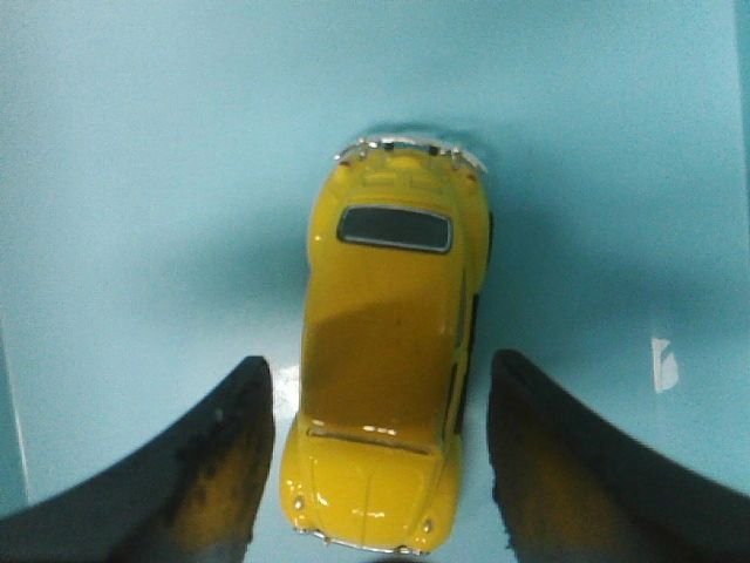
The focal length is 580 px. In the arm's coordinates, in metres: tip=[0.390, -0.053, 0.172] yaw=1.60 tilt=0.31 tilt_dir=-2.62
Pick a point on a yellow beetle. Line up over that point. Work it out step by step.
Yellow beetle: at (394, 398)
Going straight down, the gripper lands at: (380, 402)
Offset right in the picture ~ 0.003 m
Offset up in the picture ~ 0.001 m
Picture right, in the arm's axes = (cos(yaw), sin(yaw)) = (cos(1.60), sin(1.60)) = (-0.029, 1.000)
Picture up, in the arm's axes = (-sin(yaw), cos(yaw)) = (-1.000, -0.029)
Move = offset right * picture right + offset up * picture up = 0.003 * (-0.029, 1.000) + 0.001 * (-1.000, -0.029) = (-0.001, 0.003) m
New position = tip + move = (0.390, -0.053) + (-0.001, 0.003) = (0.389, -0.050) m
Distance to move = sqrt((-0.001)**2 + 0.003**2) = 0.003 m
Lined up already (within 0.02 m)? 0.003 < 0.02, so yes
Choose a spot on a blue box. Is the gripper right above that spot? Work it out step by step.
Blue box: at (141, 177)
Going straight down, the gripper lands at: (380, 402)
Offset right in the picture ~ -0.077 m
Offset up in the picture ~ 0.048 m
Picture right, in the arm's axes = (cos(yaw), sin(yaw)) = (cos(1.60), sin(1.60)) = (-0.029, 1.000)
Picture up, in the arm's axes = (-sin(yaw), cos(yaw)) = (-1.000, -0.029)
Move = offset right * picture right + offset up * picture up = -0.077 * (-0.029, 1.000) + 0.048 * (-1.000, -0.029) = (-0.046, -0.078) m
New position = tip + move = (0.390, -0.053) + (-0.046, -0.078) = (0.344, -0.131) m
Distance to move = sqrt((-0.046)**2 + (-0.078)**2) = 0.091 m
Lined up (within 0.02 m)? 0.091 >= 0.02, so no
